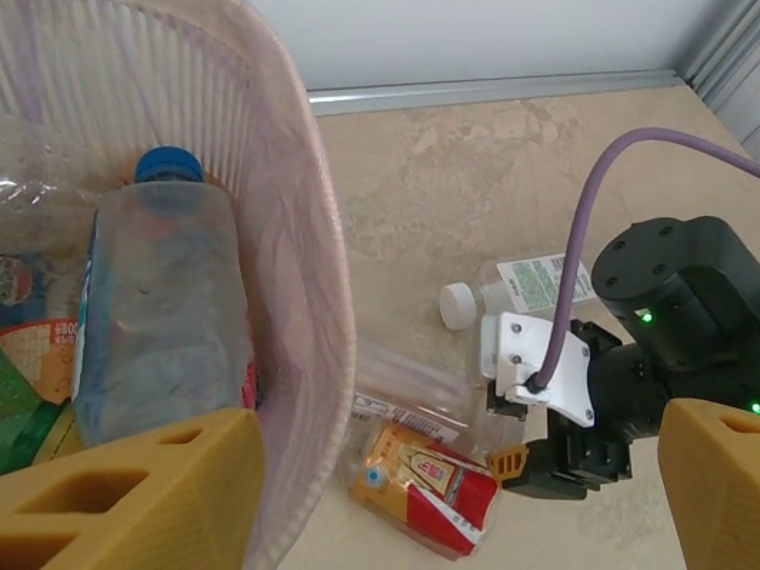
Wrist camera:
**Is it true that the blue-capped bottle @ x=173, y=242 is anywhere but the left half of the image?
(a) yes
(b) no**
(b)

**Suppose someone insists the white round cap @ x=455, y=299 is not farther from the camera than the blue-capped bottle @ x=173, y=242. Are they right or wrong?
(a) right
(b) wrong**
(b)

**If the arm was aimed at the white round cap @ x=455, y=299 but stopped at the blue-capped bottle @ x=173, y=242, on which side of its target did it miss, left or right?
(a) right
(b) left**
(b)

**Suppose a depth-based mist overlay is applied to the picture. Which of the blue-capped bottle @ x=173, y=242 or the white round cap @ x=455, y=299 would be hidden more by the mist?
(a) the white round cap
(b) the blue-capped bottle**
(a)

